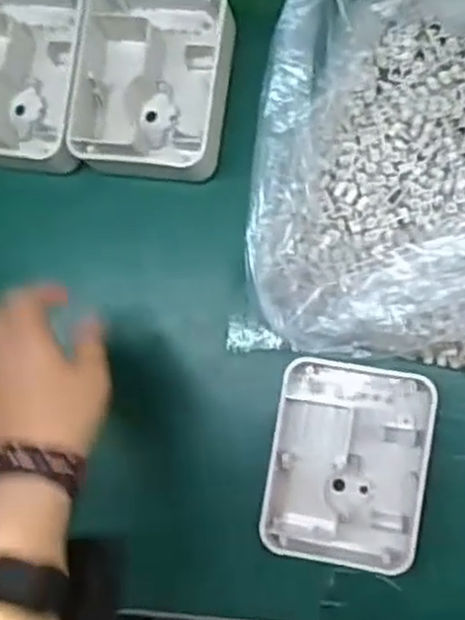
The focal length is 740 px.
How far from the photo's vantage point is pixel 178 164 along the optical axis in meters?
0.505

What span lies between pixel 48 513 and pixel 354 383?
0.740ft

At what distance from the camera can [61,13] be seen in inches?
22.36

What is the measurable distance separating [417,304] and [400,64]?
17.3 centimetres

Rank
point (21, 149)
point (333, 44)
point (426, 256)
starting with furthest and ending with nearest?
1. point (21, 149)
2. point (333, 44)
3. point (426, 256)

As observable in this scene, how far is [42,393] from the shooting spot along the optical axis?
0.397 metres

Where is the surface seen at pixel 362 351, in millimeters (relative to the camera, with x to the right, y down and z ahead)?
(83, 27, 465)

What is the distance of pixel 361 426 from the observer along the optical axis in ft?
1.627

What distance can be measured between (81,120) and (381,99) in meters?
0.207

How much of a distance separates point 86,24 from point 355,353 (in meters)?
0.289

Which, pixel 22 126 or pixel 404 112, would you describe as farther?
pixel 22 126

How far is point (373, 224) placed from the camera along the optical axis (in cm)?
47.7

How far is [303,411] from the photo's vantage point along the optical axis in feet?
1.653

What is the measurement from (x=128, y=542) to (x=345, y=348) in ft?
0.766

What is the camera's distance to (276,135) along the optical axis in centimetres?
46.6

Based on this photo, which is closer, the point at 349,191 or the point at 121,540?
the point at 349,191

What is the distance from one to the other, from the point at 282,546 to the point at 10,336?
0.214m

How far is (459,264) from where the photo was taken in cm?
43.4

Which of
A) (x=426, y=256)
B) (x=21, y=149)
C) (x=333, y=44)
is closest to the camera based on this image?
(x=426, y=256)

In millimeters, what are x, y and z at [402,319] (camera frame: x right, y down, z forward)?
(105, 6, 449)

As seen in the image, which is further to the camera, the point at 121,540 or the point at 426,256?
the point at 121,540

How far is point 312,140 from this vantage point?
0.477 metres

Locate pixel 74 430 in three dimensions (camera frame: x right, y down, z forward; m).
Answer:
(-0.085, 0.066, 0.401)
